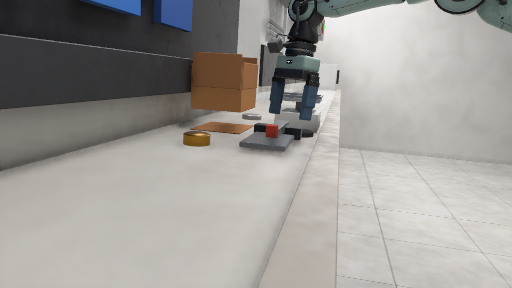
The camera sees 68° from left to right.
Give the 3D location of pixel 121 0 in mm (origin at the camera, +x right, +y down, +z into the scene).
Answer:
(-245, -261, 690)

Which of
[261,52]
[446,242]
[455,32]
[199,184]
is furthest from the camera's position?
[455,32]

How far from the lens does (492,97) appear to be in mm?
5149

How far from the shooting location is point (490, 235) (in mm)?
2682

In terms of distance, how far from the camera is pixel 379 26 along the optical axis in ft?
17.412

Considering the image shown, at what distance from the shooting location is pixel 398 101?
5.418 metres

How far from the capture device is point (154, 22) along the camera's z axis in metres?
0.851

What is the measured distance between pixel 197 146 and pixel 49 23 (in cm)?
36.2

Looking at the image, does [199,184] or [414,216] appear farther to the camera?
[414,216]

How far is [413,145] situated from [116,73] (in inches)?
213.14

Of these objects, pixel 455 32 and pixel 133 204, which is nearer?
pixel 133 204

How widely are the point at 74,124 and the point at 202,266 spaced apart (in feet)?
1.621

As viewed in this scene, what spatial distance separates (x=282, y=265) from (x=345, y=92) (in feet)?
18.064

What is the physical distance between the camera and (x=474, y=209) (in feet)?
10.594

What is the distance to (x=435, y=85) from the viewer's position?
17.315ft

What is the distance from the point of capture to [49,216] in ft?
1.321

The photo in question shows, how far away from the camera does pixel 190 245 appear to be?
1.172 feet

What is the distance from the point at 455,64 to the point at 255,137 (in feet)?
17.084

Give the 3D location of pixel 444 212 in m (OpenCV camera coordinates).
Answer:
(1.545, 0.561, 3.104)

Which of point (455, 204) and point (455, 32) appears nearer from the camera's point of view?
point (455, 204)

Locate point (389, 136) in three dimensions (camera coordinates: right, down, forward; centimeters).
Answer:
(194.7, -10.9, 552.4)

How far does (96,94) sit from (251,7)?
1.559 meters

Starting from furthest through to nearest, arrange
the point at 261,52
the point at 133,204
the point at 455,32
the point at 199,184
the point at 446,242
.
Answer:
the point at 455,32 > the point at 446,242 > the point at 261,52 > the point at 199,184 > the point at 133,204
